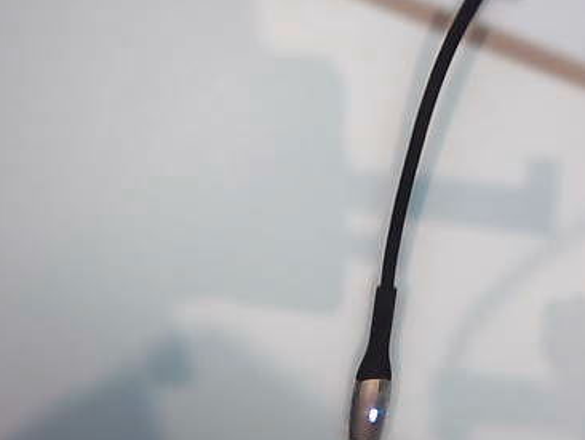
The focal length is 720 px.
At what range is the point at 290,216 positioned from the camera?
19.3 cm

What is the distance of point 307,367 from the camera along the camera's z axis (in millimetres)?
201

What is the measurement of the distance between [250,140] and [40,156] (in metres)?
0.06

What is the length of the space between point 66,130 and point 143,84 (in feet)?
0.09

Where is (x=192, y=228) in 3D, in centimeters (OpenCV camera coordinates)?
(-2.7, 0.2, 20.0)

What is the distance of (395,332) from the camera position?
0.634 ft

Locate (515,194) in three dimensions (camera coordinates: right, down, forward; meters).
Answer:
(0.056, -0.006, 0.177)

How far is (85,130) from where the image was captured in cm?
20.1

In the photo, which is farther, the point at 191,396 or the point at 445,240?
the point at 191,396

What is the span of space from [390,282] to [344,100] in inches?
1.90

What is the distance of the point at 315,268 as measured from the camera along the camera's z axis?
0.19 m

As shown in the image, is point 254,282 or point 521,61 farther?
point 254,282

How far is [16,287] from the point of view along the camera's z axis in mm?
217

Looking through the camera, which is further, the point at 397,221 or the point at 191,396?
the point at 191,396

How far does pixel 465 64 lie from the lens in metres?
0.17

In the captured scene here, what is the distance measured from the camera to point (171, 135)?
0.641 feet

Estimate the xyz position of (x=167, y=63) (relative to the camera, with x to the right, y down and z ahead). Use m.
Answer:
(-0.032, -0.040, 0.191)

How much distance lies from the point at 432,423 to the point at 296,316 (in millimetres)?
47

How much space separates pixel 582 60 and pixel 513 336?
72 millimetres

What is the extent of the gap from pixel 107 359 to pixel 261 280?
2.08 inches

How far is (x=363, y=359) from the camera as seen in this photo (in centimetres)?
19.3
